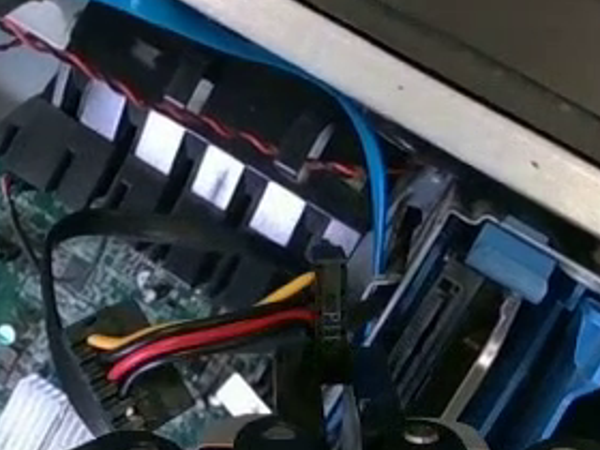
1. camera distance: pixel x=125, y=106 less than the disk located at x=453, y=335?
no
2. camera distance: pixel x=11, y=125 less than pixel x=553, y=56?
no
3. camera distance: pixel x=234, y=228 less than pixel x=528, y=103?
no
4. camera distance: pixel x=500, y=54 less than pixel x=144, y=41?
yes
5. Calculate the distance from pixel x=500, y=54 to the disk located at x=453, y=335.
6.2cm
